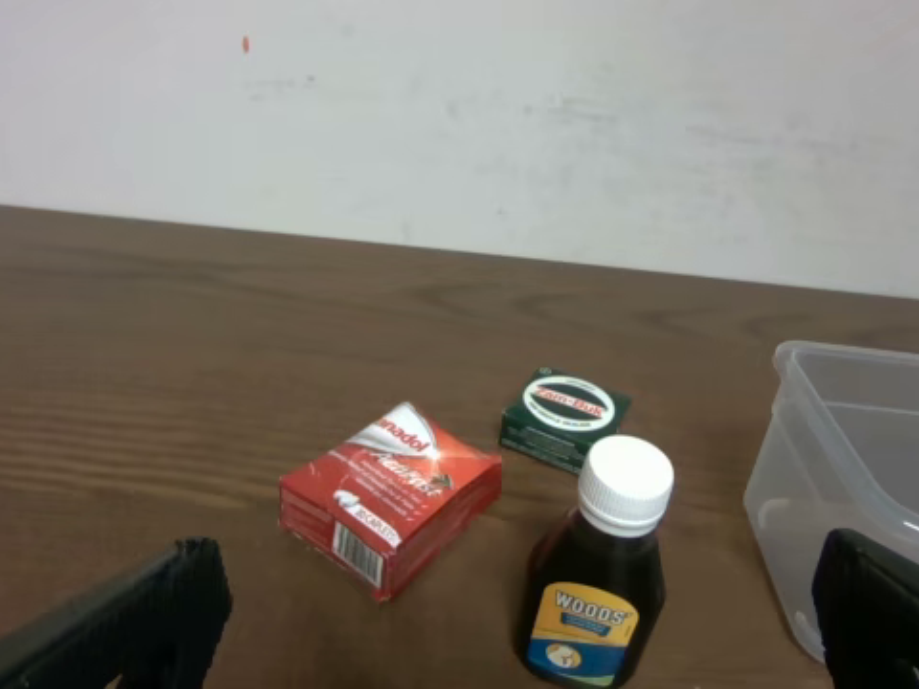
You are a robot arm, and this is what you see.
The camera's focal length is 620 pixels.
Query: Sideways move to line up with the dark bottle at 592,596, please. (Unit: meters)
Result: 0.031 meters right.
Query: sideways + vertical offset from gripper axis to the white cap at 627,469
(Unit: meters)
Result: 0.040 meters right and 0.056 meters down.
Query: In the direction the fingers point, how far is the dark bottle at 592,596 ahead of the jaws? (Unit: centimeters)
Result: 8.8 centimeters.
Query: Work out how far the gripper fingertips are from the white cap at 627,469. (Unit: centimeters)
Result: 11.8 centimeters.
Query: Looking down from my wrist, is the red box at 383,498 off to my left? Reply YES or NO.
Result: YES.
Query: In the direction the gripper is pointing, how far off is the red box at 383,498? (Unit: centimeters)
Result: 15.2 centimeters.
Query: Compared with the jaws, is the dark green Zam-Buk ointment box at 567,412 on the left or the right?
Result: Right.
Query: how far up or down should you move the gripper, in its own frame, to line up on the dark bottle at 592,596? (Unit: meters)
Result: 0.105 meters down.
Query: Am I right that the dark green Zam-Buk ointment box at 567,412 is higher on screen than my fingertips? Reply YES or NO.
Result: YES.
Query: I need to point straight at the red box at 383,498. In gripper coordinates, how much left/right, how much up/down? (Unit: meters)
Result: 0.056 meters left and 0.115 meters down.
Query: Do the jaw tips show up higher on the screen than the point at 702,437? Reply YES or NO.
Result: NO.
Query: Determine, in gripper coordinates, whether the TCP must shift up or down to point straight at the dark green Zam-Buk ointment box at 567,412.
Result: Down.
